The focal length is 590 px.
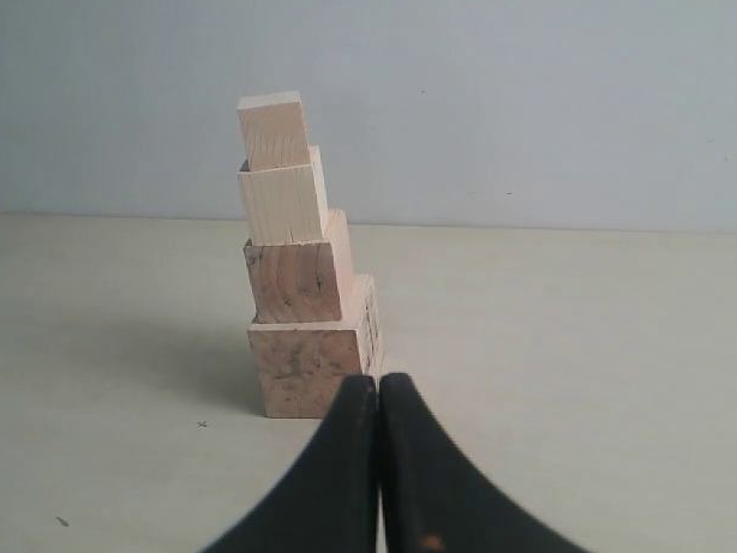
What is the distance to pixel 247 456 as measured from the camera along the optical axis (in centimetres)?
41.5

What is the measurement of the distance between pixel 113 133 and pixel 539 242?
0.59 metres

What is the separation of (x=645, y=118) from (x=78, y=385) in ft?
1.93

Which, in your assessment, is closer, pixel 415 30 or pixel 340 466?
pixel 340 466

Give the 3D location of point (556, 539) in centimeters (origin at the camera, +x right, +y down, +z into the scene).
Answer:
(2.0, 2.8, 6.6)

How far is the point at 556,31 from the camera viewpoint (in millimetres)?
580

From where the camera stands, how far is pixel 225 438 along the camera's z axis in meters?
0.43

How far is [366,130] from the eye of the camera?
695 millimetres

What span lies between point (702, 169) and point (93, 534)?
61.7cm

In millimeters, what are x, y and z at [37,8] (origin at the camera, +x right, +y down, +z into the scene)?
(-427, -346, 758)

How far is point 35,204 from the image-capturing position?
0.93m

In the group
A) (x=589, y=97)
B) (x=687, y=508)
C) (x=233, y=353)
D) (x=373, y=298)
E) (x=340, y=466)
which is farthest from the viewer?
(x=589, y=97)

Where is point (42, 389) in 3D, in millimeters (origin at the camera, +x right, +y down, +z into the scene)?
(-279, 96, 515)

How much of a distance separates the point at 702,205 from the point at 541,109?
0.19 meters

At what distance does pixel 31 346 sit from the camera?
0.58m

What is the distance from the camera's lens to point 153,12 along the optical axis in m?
0.71

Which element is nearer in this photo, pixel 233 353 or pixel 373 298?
pixel 373 298

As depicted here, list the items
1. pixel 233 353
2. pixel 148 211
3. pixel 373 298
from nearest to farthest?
1. pixel 373 298
2. pixel 233 353
3. pixel 148 211

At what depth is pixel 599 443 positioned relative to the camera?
1.284 feet

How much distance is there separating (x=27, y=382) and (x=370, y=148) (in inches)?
16.85

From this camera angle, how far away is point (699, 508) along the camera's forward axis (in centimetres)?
34.2

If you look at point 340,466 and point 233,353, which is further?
point 233,353

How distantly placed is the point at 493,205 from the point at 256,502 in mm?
441
